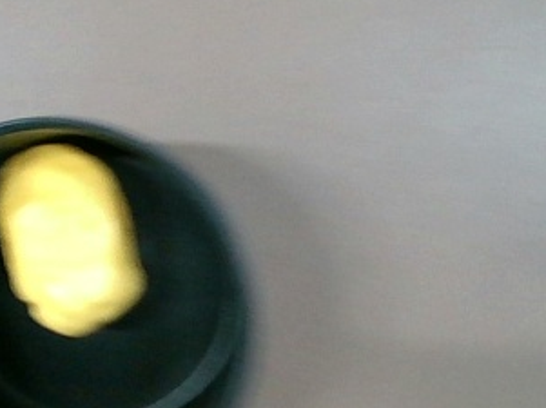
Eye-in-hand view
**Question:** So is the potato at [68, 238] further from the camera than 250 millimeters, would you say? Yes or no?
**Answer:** Yes

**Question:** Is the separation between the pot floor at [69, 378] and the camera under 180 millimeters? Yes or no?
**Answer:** No

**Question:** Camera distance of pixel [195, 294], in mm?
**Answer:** Approximately 354 millimeters

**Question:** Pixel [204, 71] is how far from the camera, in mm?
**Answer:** Approximately 359 millimeters

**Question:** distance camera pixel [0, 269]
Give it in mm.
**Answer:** Approximately 345 millimeters

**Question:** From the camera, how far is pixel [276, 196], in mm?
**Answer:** Approximately 364 millimeters

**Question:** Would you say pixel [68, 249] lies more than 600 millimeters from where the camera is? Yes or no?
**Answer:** No

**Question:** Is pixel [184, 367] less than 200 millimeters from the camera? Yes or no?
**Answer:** No

